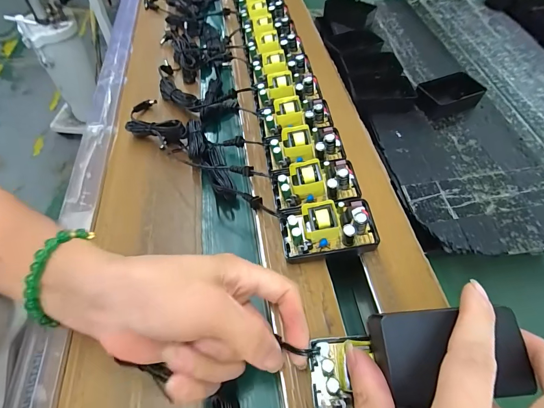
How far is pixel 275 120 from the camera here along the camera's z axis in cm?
30.8

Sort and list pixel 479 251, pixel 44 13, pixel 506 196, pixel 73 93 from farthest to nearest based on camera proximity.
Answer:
pixel 73 93 → pixel 44 13 → pixel 506 196 → pixel 479 251

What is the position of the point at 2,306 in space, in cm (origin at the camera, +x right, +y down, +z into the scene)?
(-19.7, 7.5, 23.5)

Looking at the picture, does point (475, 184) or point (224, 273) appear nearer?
point (224, 273)

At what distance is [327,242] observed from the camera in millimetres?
244

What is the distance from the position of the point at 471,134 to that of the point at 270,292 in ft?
0.99

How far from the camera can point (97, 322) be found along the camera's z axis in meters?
0.18

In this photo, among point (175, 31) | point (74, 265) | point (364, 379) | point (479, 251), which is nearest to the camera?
point (364, 379)

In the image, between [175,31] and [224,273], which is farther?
[175,31]

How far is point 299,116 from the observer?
303mm

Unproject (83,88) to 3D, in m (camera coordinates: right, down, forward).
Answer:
(-0.715, -0.437, 1.216)

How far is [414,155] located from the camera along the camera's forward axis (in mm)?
339

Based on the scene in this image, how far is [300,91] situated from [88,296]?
0.26 m

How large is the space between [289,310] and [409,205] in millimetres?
164

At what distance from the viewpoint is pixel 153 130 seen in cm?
36.9

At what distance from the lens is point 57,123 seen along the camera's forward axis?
4.521 ft

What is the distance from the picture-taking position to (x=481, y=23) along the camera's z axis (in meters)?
0.50

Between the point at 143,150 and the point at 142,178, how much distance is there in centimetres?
4.3

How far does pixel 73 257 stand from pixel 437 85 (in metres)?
0.41

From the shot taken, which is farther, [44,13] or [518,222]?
[44,13]

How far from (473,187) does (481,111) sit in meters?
0.13

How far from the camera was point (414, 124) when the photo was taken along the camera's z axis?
0.37m

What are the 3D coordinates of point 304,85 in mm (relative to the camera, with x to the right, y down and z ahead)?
(33, -122, 330)
